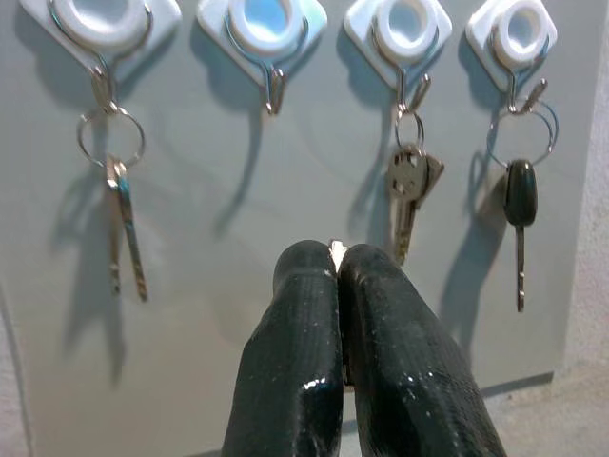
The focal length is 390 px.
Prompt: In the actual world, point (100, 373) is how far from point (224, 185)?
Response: 9.1 centimeters

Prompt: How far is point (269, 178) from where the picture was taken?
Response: 16.2 centimeters

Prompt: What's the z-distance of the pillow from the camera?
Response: I don't see any pillow in this image.

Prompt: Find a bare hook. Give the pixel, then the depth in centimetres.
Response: (273, 90), 15.6 centimeters

